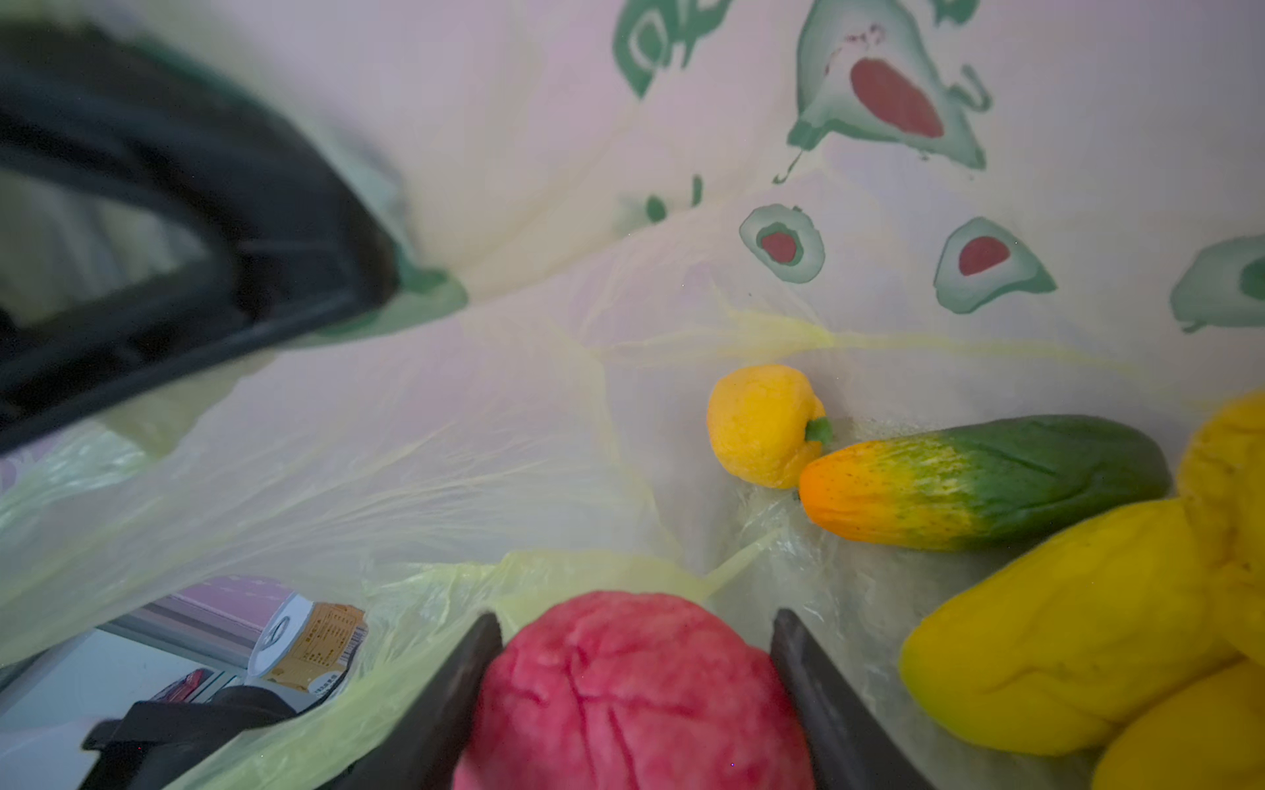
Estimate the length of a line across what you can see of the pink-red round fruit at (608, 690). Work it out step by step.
Physical size ≈ 5.4 cm
Edge pixels: (481, 690), (785, 690)
Size in the image = 785 - 481 = 304 px
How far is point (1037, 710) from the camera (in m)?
0.129
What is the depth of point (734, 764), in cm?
6.7
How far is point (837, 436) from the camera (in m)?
0.265
